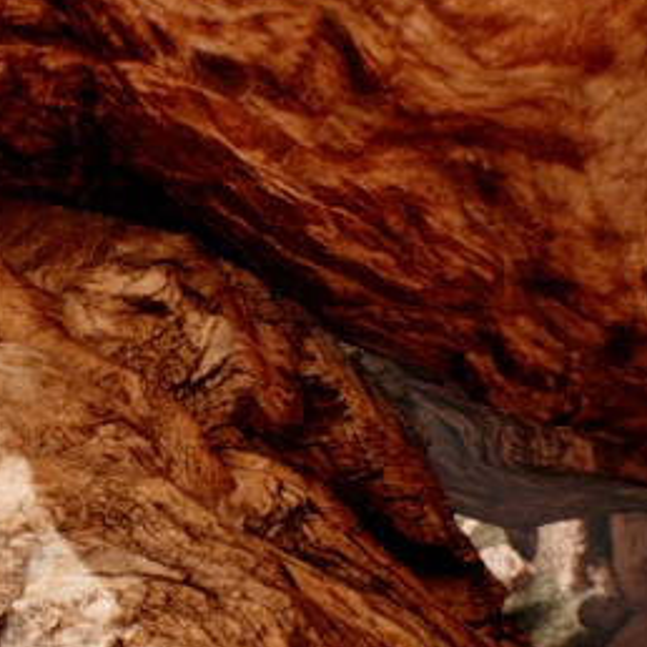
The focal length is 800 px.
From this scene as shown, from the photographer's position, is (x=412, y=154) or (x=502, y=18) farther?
(x=412, y=154)

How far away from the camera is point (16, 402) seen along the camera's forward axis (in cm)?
1007

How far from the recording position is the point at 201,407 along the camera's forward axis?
1332 cm

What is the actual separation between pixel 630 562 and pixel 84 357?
78.3 ft

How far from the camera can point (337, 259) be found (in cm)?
1435

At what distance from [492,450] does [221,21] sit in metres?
11.8

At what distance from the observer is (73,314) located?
13.3 meters

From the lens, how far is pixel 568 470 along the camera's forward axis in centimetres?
1811

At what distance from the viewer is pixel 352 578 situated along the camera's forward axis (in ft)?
34.3

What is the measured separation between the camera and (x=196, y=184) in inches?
586

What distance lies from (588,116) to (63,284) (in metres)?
8.53

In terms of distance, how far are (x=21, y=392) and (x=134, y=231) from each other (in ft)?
22.6

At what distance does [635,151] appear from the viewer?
35.7 feet

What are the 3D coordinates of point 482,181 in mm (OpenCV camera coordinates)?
(1929, -1756, 11746)

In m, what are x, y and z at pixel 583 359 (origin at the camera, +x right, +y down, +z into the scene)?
(3.81, 0.69, 13.64)

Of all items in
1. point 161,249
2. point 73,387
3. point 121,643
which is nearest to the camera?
point 121,643

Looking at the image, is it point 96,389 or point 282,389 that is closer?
point 96,389

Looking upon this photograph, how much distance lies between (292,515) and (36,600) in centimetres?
537

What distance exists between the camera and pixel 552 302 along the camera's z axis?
12.6 metres

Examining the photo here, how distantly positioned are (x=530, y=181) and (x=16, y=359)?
722 centimetres

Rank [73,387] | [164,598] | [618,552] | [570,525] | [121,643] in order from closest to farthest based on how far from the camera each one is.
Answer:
[121,643], [164,598], [73,387], [618,552], [570,525]

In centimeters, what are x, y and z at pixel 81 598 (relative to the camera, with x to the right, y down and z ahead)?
(-204, 233, 631)
